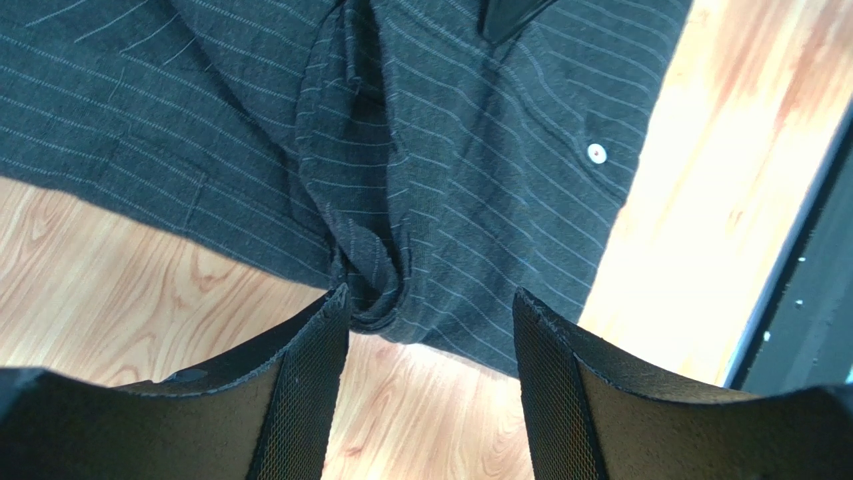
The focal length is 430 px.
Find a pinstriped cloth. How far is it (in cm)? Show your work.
Position in the image: (318, 132)
Opposite edges: (47, 187), (629, 187)
Size in the image = 629 − 47 = 582 px
True size ≈ 28.8 cm
Distance = focal length × true size / size in the image = 430 × 28.8 / 582 = 21.3 cm
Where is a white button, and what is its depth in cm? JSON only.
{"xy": [596, 152], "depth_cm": 23.6}
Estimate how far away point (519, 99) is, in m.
0.211
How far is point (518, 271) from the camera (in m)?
0.225
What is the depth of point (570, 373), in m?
0.086
